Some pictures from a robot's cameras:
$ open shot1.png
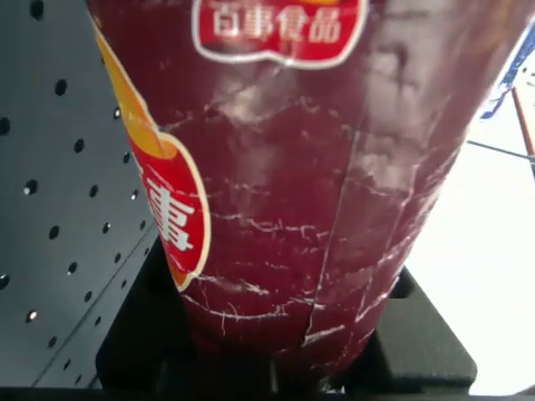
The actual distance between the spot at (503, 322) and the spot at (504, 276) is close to 4.9 cm.
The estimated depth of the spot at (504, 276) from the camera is 31.6 cm.
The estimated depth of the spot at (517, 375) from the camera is 25.1 cm.
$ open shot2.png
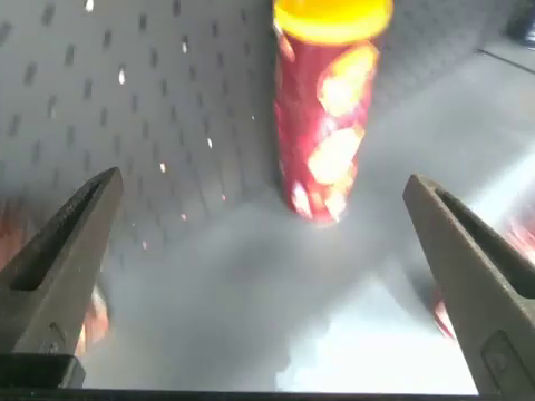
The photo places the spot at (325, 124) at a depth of 27.4 cm.
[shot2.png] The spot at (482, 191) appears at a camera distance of 41.2 cm.
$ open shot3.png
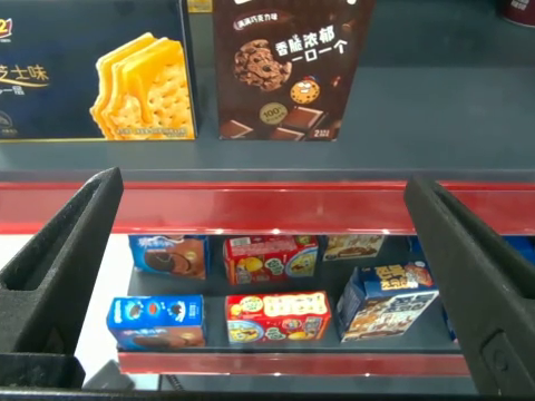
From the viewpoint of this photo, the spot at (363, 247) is 66.9 cm away.
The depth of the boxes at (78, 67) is 23.9 cm.
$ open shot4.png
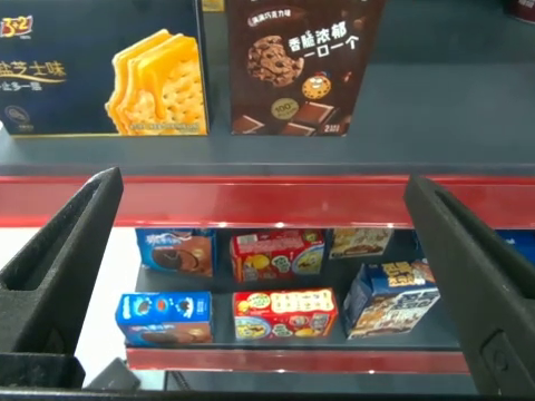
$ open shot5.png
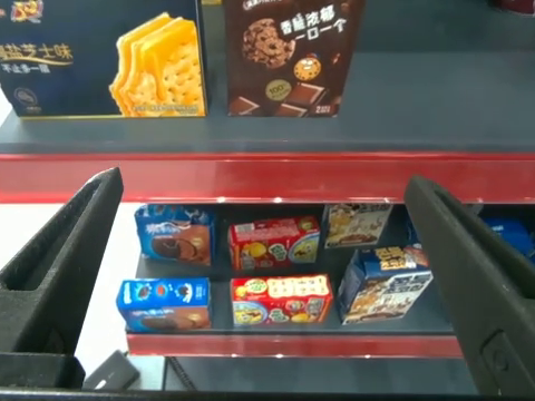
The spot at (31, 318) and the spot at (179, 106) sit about 25.7 cm from each other.
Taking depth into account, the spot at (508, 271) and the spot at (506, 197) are 26.5 cm apart.
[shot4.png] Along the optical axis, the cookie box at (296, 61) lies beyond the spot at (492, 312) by 16.7 cm.
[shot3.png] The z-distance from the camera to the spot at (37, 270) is 8.1 cm.
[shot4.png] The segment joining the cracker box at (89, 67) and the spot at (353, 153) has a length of 20.4 cm.
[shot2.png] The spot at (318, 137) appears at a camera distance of 28.5 cm.
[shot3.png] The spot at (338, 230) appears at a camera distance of 28.6 cm.
